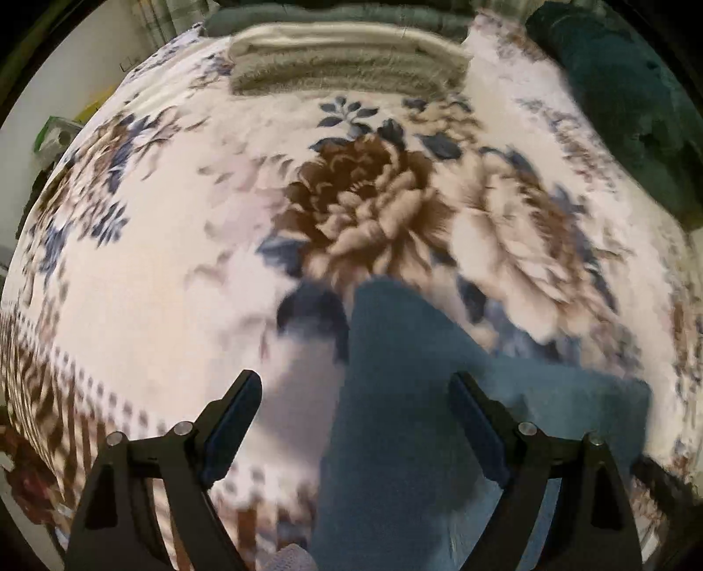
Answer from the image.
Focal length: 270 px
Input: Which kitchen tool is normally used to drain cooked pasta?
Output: A colander
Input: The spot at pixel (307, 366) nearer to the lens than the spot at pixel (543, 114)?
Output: yes
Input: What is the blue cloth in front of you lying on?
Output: The blue cloth is lying on a cover printed with large flowers.
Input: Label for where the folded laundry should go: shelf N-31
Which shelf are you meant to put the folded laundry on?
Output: The folded laundry should go on shelf N-31.
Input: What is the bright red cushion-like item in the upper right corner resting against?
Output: It isn't red; it's dark green or teal.
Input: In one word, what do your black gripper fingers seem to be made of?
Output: Plastic
